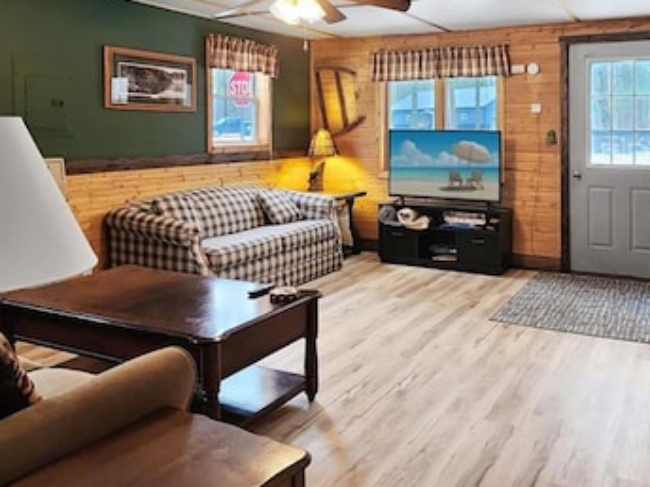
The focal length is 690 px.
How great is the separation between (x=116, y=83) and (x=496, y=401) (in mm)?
3865

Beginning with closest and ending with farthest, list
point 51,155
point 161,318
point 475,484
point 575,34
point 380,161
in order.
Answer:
point 475,484 → point 161,318 → point 51,155 → point 575,34 → point 380,161

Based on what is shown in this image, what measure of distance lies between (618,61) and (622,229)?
1.48m

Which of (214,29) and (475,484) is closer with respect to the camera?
(475,484)

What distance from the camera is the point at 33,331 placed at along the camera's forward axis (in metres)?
3.26

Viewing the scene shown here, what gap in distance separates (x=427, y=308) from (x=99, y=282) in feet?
7.85

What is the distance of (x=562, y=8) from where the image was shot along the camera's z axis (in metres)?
5.37

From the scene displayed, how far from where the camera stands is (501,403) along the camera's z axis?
10.7 feet

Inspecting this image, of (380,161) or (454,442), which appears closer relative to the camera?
(454,442)

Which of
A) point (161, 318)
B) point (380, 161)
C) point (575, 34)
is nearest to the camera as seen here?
point (161, 318)

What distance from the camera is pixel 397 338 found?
4.36m

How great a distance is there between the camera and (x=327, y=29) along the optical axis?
6.84 meters

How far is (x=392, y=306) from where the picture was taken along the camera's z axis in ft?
16.9

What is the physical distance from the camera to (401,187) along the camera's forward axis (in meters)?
6.93

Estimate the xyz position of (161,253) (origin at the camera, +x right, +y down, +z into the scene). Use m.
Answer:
(-1.16, 0.08, 5.17)

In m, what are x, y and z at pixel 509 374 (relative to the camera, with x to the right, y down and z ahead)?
(1.01, 0.72, 3.66)

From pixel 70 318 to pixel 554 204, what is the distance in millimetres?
4600

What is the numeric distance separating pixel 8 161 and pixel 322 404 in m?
2.44

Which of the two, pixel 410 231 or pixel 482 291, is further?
pixel 410 231

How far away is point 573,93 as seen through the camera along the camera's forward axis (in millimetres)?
6095

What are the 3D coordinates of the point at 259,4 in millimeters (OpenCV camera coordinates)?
(-478, -1827, 5443)

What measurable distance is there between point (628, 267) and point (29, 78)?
498cm

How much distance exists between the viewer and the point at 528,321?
467cm
